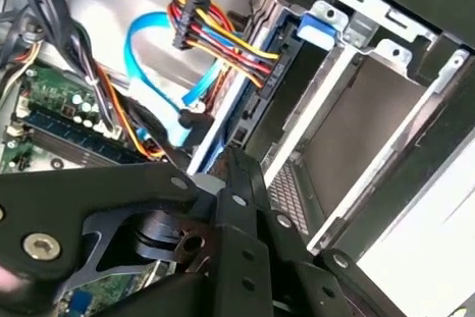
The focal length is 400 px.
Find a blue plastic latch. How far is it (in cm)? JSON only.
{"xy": [314, 31], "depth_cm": 17.5}
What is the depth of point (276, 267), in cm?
10.9
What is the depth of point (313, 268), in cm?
10.1
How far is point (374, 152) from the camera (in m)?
0.245
